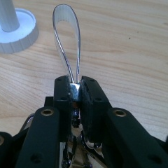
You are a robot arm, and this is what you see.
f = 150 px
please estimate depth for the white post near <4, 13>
About 13.9 cm.
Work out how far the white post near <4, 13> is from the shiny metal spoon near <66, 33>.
About 7.0 cm.
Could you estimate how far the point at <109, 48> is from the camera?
About 17.0 cm.
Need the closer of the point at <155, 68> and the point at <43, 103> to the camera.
The point at <43, 103>.
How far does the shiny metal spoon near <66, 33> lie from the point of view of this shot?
About 17.8 cm.
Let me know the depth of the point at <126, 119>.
About 7.2 cm.
